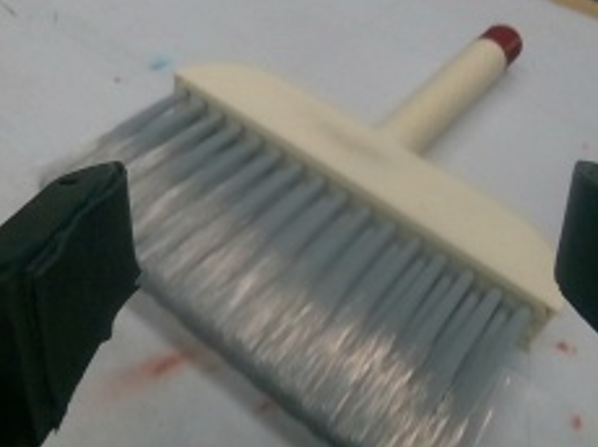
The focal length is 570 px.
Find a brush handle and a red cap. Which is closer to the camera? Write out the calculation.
Brush handle: at (469, 76), depth ≈ 26.7 cm
Red cap: at (503, 35), depth ≈ 29.6 cm
Depths: 26.7 < 29.6
Closer to the camera: brush handle
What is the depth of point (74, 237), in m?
0.076
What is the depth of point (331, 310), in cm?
16.2
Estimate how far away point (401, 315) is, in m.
0.164
